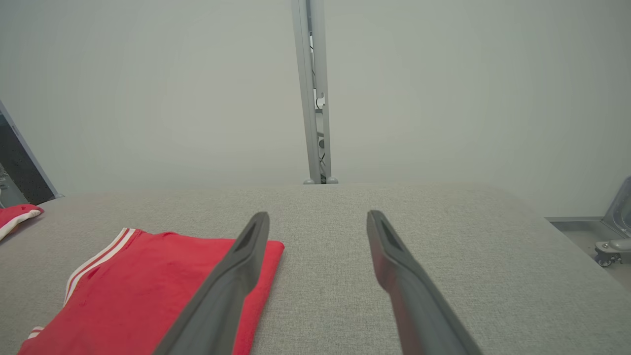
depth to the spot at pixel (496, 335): 8.3 inches
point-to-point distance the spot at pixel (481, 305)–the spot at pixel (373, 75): 23.0 inches
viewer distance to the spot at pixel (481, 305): 9.2 inches
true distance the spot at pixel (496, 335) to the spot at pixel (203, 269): 11.2 inches
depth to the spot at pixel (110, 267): 10.1 inches
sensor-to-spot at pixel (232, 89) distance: 26.6 inches
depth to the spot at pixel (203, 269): 9.9 inches
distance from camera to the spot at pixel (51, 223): 17.2 inches
